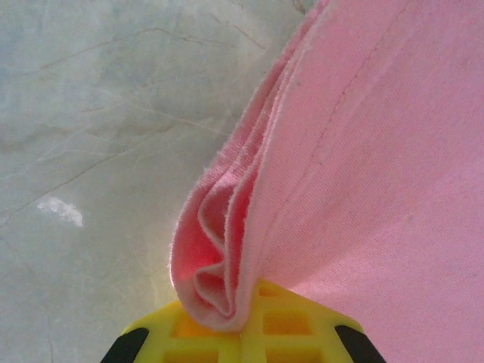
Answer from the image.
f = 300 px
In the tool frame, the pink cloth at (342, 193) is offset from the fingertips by 2.7 cm to the right, 3.5 cm up and 0.2 cm forward.
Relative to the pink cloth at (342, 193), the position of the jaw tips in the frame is lower.
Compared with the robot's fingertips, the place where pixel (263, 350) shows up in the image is lower.
